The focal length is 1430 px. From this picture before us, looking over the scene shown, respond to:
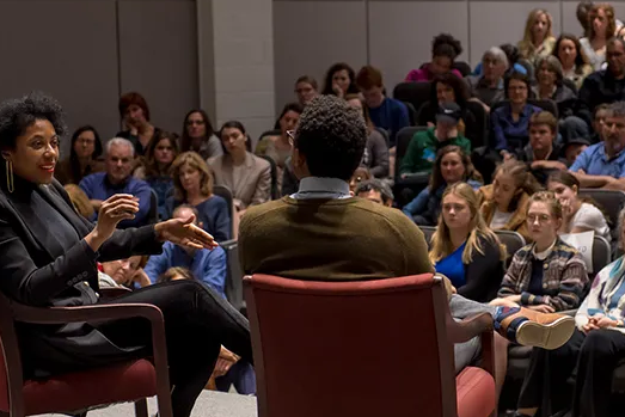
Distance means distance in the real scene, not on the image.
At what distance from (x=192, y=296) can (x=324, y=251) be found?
799mm

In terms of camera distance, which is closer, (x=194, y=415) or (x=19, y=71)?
(x=194, y=415)

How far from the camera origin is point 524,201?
683 centimetres

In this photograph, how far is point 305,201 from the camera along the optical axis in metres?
3.57

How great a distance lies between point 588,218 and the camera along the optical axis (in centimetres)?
667

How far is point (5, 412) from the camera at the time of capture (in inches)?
172

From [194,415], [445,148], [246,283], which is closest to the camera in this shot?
[246,283]

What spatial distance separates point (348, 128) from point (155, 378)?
1.09 metres

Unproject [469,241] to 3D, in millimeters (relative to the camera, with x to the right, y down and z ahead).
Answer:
(687, 147, 6231)

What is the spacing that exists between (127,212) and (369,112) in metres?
6.68

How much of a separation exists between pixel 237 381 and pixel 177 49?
512cm

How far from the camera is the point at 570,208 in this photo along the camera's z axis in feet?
22.0

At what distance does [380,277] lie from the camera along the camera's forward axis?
3.50 meters

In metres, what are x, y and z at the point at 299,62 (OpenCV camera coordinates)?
(-0.11, -1.21, 11.82)

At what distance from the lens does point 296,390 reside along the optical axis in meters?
3.57

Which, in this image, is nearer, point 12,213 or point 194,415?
point 12,213

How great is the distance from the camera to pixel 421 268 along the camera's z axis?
354 centimetres

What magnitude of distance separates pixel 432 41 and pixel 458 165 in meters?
4.82

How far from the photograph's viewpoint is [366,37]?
12.3 m

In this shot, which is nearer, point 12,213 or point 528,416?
point 12,213

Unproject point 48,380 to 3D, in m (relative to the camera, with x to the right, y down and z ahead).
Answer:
(-0.77, 0.50, 4.18)

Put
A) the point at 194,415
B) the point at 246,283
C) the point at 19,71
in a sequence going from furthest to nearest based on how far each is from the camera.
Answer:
the point at 19,71
the point at 194,415
the point at 246,283

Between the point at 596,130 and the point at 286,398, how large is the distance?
561 cm
